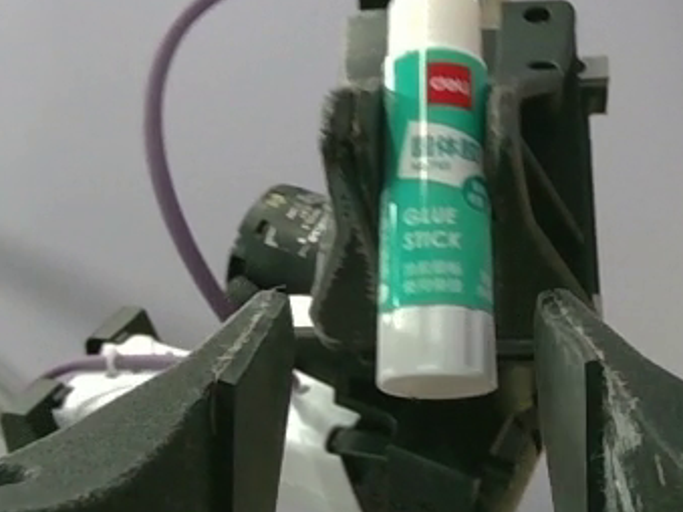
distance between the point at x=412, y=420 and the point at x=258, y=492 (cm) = 21.7
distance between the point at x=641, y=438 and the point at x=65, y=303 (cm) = 79.8
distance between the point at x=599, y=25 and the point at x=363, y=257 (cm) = 56.8
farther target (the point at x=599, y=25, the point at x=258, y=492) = point at x=599, y=25
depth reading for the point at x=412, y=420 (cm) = 32.9
